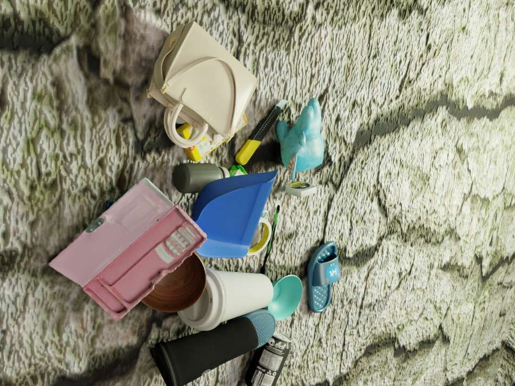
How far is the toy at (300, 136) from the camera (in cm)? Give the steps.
Edge pixels: (315, 98), (290, 179)
Physical size across the view: about 19.2 cm
Size in the image = sqrt((315 - 290)^2 + (179 - 98)^2) = 85 px
Focal length: about 490 px
Distance from the camera = focal length * physical size / size in the image = 490 * 19.2 / 85 = 110.7 cm
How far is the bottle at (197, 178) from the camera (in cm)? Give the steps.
Edge pixels: (172, 176), (229, 176)
Physical size across the view: about 11.4 cm
Size in the image = 229 - 172 = 57 px
Distance from the camera = focal length * physical size / size in the image = 490 * 11.4 / 57 = 98.0 cm
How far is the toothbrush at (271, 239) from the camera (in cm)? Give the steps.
Edge pixels: (279, 205), (262, 274)
Physical size across the view: about 17.4 cm
Size in the image = sqrt((279 - 262)^2 + (274 - 205)^2) = 71 px
Distance from the camera = focal length * physical size / size in the image = 490 * 17.4 / 71 = 120.1 cm
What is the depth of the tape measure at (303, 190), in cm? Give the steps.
Edge pixels: (284, 189), (316, 190)
Physical size across the view: about 7.7 cm
Size in the image = sqrt((316 - 284)^2 + (190 - 189)^2) = 32 px
Distance from the camera = focal length * physical size / size in the image = 490 * 7.7 / 32 = 117.9 cm
